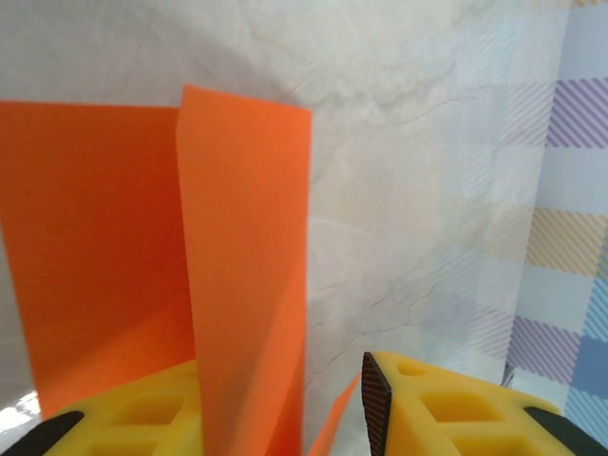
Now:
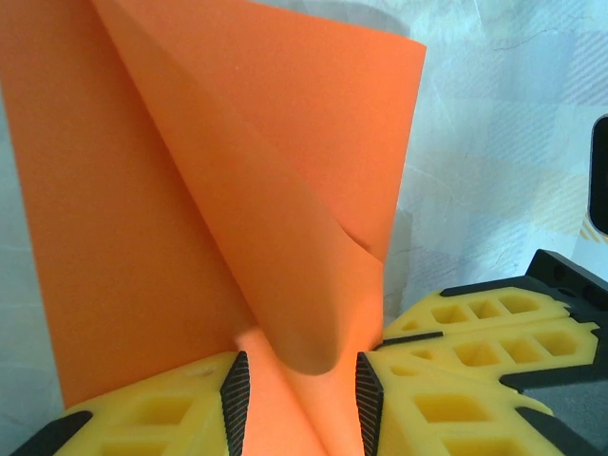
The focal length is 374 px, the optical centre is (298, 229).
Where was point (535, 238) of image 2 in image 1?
[491, 264]
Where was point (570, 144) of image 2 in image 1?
[517, 180]
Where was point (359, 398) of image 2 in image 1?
on the gripper
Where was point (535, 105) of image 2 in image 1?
[473, 150]
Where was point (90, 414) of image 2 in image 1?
on the gripper
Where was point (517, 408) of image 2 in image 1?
on the gripper
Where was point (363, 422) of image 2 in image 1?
on the gripper
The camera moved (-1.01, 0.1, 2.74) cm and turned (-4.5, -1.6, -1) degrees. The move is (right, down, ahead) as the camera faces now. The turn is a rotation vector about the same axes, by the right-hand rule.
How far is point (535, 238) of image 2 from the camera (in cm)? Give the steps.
Match in image 1: (491, 264)
Lens distortion: small
Without the rotation = (491, 264) rotated by (4.5, 1.6, 1) degrees = (503, 238)
Disparity in x = 503 - 535 = -32 px
Pixels from centre = 503 - 298 = 205 px
Depth = (focal length * move right - pixels from centre * move ahead) / disparity = (374 * (-1.01) - 205 * 2.74) / (-32) = (-377.74 - 561.7) / (-32) = -939.44 / (-32) = 29.4 cm
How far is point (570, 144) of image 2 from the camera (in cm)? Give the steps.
Match in image 1: (517, 180)
Lens distortion: small
Without the rotation = (517, 180) rotated by (4.5, 1.6, 1) degrees = (535, 153)
Disparity in x = 535 - 570 = -35 px
Pixels from centre = 535 - 298 = 237 px
Depth = (focal length * move right - pixels from centre * move ahead) / disparity = (374 * (-1.01) - 237 * 2.74) / (-35) = (-377.74 - 649.38) / (-35) = -1027.12 / (-35) = 29.3 cm
